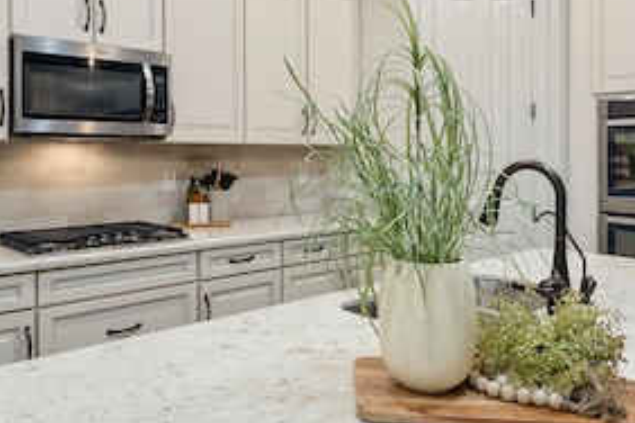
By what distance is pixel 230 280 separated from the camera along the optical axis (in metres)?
2.98

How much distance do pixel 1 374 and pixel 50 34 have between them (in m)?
1.89

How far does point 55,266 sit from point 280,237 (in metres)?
1.13

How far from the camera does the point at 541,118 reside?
3703 mm

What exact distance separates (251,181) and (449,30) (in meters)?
1.46

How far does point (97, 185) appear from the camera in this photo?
3162 mm

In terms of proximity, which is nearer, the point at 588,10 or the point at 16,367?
the point at 16,367

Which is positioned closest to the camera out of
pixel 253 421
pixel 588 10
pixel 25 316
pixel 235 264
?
pixel 253 421

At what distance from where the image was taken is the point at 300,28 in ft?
11.8

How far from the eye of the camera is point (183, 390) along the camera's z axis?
1.05 metres

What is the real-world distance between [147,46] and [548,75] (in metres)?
2.23

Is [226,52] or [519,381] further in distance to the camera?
[226,52]

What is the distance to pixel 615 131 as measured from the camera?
11.6 ft

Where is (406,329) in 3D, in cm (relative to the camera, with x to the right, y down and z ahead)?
(13, 17, 97)

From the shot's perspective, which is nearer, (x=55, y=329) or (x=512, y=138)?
(x=55, y=329)

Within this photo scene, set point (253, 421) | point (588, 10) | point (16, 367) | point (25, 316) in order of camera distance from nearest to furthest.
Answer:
point (253, 421) < point (16, 367) < point (25, 316) < point (588, 10)

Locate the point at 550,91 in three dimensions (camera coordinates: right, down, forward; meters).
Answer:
(1.31, -0.69, 3.68)

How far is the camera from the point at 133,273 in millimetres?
2629

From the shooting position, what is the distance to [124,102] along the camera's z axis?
9.23ft

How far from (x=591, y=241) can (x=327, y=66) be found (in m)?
1.77

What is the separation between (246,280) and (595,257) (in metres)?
1.49

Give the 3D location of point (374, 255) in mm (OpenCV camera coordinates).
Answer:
(84, 63, 987)

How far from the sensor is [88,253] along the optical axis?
248 centimetres
